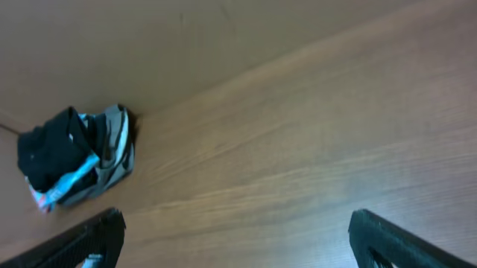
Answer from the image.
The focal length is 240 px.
### Can I get the width of the black fabric @ (54, 153)?
A. 19.7 centimeters
B. 9.8 centimeters
C. 79.6 centimeters
D. 39.6 centimeters
A

### Estimate how far from the lens the black fabric @ (54, 153) is.
A. 39.1 centimeters
B. 62.0 centimeters
B

